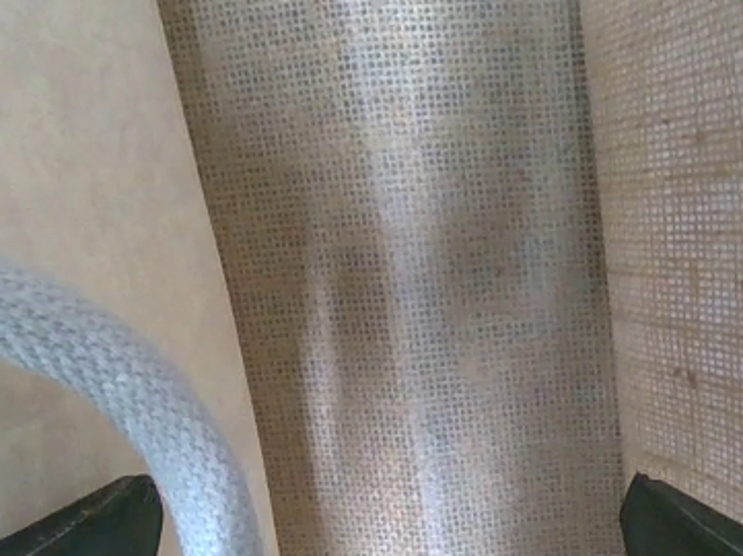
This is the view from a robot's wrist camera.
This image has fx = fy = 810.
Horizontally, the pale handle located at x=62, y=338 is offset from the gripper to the left.
